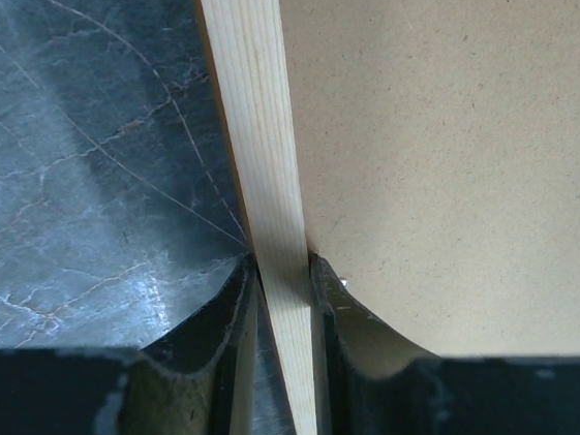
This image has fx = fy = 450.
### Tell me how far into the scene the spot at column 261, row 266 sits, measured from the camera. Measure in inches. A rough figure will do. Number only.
6

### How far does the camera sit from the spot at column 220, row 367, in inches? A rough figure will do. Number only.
3

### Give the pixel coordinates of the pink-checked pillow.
can't see any pink-checked pillow

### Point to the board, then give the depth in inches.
column 487, row 147, 6 inches

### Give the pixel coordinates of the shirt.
shirt not found

